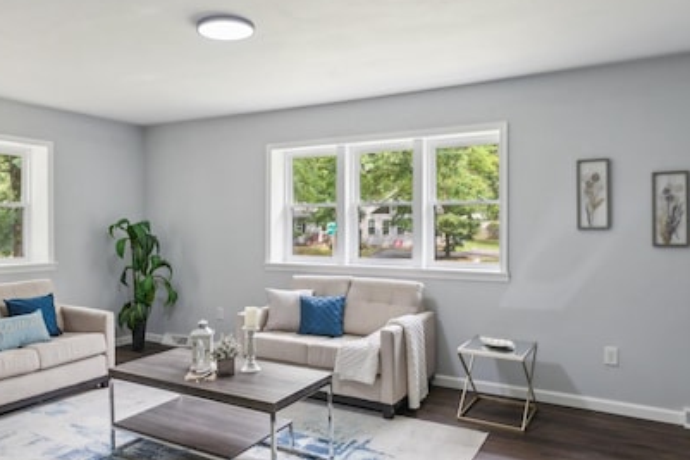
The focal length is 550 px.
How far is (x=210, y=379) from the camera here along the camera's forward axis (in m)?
3.05

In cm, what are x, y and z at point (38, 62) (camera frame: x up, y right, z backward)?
(119, -219, -376)

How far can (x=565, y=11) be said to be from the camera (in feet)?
10.2

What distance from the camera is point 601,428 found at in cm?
380

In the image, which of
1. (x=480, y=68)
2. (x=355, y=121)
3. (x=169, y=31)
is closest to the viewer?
(x=169, y=31)

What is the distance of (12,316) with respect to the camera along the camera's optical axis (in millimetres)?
4135

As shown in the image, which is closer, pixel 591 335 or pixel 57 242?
pixel 591 335

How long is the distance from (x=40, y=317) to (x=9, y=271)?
42.1 inches

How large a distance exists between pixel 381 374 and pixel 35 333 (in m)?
2.63

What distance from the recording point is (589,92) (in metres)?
4.16

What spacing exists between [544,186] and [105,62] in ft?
11.1

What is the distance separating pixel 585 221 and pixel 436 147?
4.47 feet

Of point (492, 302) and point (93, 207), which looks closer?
point (492, 302)

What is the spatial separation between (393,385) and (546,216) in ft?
5.75

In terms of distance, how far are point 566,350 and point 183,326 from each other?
3.85m

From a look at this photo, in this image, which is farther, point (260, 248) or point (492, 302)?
point (260, 248)

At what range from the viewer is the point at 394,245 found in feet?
16.6

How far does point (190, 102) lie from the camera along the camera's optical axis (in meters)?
5.05

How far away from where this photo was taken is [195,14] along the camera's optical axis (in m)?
3.01

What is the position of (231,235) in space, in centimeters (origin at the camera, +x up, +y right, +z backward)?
(-5, -121, -568)

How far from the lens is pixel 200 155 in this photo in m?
5.87

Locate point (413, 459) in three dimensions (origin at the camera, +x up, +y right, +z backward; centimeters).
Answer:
(-133, 39, -322)

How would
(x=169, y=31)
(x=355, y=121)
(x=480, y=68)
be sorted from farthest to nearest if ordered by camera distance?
(x=355, y=121) → (x=480, y=68) → (x=169, y=31)
